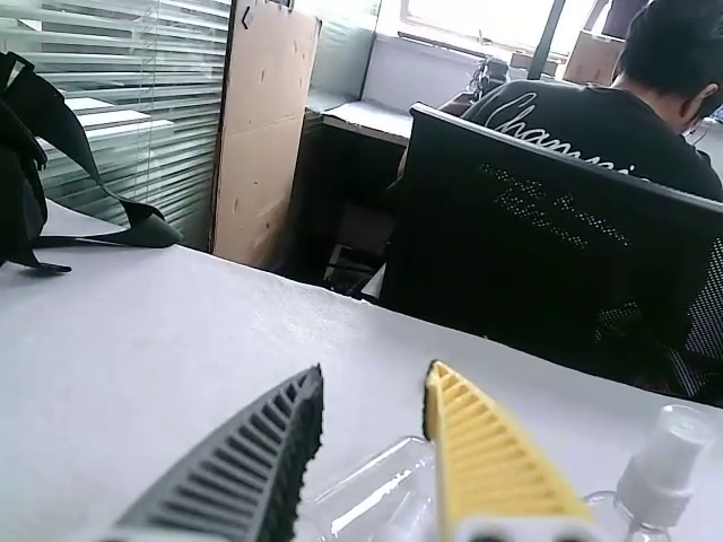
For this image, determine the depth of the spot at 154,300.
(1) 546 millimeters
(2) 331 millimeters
2
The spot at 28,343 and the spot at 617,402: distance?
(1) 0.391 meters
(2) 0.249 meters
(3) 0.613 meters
1
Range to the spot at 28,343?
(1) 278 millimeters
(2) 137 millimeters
1
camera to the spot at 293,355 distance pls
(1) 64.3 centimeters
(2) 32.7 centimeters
2
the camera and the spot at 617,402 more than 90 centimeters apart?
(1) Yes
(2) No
2
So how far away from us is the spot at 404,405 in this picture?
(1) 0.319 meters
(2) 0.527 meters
1
